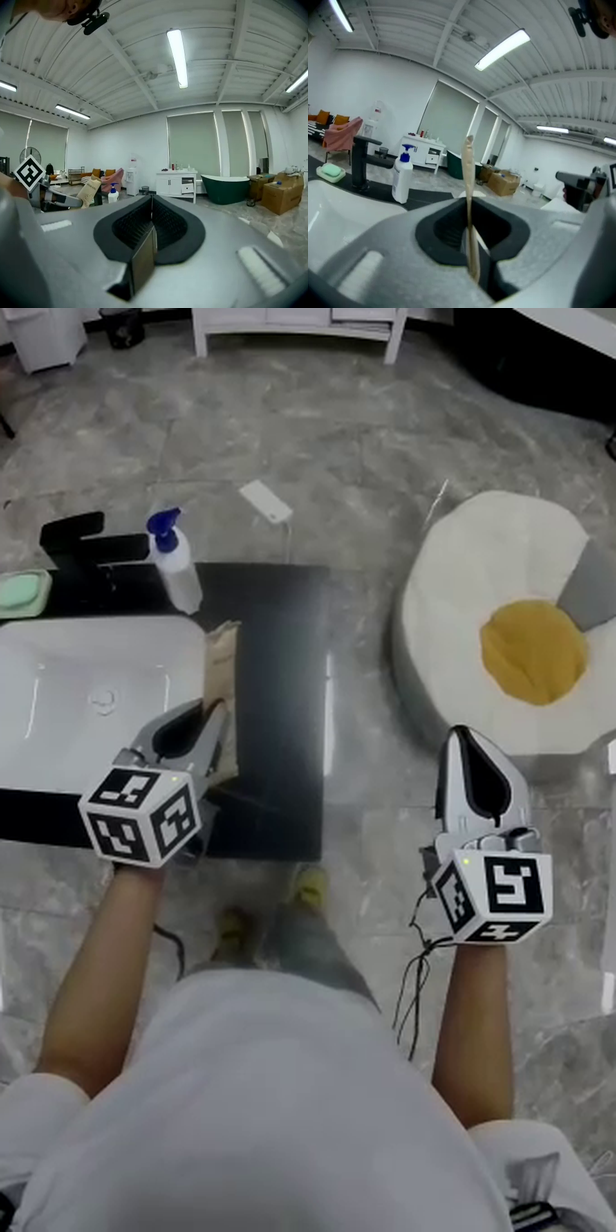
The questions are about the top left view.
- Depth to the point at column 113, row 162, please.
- 332.7 cm
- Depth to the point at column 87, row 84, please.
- 152.7 cm
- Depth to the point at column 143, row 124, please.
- 308.8 cm
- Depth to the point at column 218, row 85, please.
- 167.6 cm
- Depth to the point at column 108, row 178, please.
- 221.5 cm
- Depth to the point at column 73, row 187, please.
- 268.0 cm
